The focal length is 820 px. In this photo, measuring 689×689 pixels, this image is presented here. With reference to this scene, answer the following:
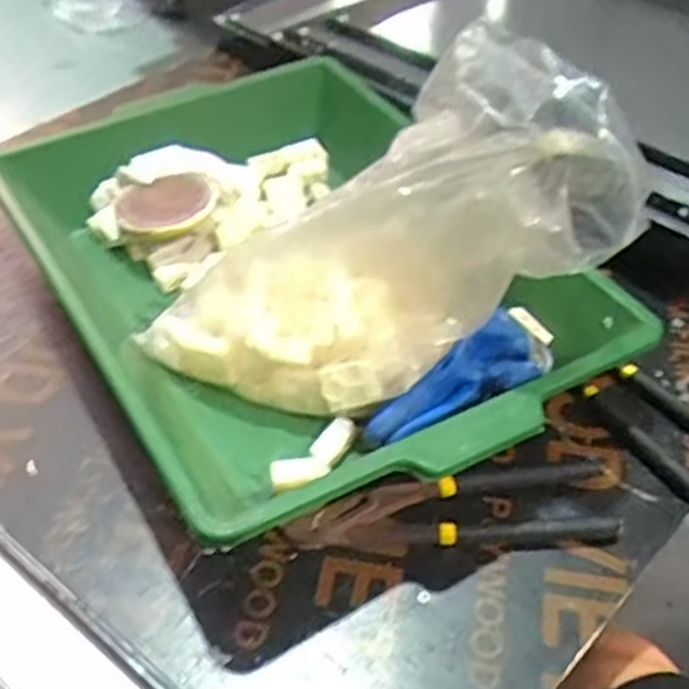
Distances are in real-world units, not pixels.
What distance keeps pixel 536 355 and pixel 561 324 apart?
9.0 centimetres

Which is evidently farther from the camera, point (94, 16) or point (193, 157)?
point (94, 16)

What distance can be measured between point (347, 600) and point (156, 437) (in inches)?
6.55

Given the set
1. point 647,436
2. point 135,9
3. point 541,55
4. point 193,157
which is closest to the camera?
point 541,55

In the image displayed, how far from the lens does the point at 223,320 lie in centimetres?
63.7

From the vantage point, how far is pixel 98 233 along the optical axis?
2.527 feet

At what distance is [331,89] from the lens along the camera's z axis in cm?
86.5

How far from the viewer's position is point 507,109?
0.493 meters

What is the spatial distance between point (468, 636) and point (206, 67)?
798 millimetres

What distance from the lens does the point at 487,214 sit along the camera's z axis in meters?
0.527

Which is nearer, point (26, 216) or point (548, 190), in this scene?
point (548, 190)

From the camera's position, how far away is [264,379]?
24.46 inches

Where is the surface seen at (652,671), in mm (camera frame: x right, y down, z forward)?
(221, 235, 580)

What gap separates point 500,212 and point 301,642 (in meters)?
0.300

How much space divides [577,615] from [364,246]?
0.962 ft

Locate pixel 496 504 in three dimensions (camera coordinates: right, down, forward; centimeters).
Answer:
(11.0, 11.6, 58.9)

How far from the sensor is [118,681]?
1.545 ft

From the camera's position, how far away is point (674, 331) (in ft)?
2.305

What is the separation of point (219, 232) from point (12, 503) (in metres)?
0.313

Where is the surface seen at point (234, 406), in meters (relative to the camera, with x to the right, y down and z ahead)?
(-0.085, 0.048, 0.634)

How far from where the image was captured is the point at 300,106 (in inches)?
33.18

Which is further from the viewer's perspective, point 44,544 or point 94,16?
point 94,16

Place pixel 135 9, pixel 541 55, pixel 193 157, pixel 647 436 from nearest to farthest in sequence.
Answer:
pixel 541 55, pixel 647 436, pixel 193 157, pixel 135 9
